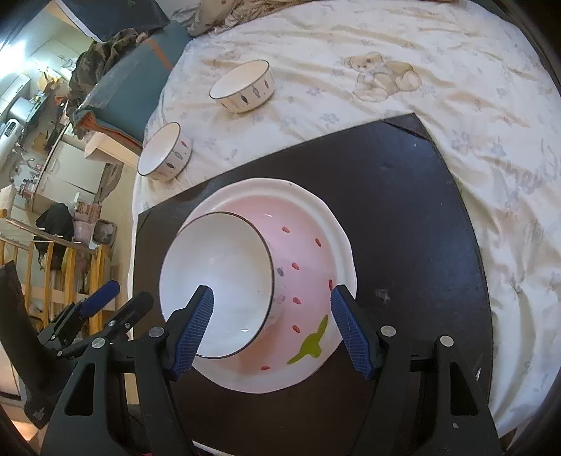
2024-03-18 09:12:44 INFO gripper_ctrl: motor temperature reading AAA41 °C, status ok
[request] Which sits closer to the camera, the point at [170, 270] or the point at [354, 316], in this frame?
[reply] the point at [354, 316]
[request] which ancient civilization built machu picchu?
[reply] the inca
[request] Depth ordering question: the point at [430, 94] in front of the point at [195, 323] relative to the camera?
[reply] no
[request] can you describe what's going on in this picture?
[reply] a black gripper is reaching over a table, with its fingers around a white bowl that's tipped on its side. there's a pink plate and a dark mat under it, and a couple of small white cups stand further back. the tablecloth is pale with a faint print, and some wooden furniture shows off to the left.
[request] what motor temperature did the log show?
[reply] AAA41 °C
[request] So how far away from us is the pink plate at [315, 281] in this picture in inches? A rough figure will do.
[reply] 7in
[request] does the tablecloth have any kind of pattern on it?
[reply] yeah, it has a faint leafy, floral-looking print on a pale background.
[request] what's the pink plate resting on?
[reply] it's resting on a dark, roughly black placemat.
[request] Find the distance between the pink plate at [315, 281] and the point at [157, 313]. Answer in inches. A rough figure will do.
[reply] 9in
